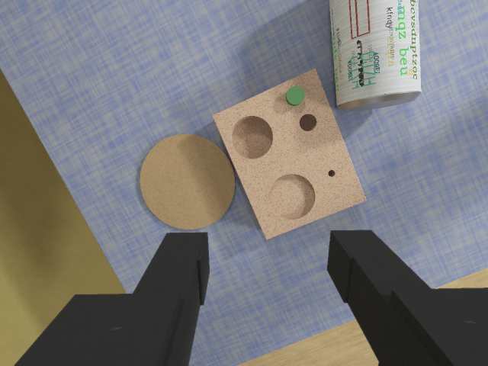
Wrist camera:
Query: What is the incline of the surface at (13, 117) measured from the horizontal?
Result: about 90°
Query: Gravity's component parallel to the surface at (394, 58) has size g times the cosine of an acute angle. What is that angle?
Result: about 89°
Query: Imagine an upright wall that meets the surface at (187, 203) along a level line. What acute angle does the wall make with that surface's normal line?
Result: about 0°
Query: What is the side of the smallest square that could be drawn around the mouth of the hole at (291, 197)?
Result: about 4 cm
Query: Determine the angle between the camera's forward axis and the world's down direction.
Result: about 8°
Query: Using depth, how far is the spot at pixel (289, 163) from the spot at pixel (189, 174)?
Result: about 11 cm
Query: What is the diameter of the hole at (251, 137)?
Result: about 4 cm
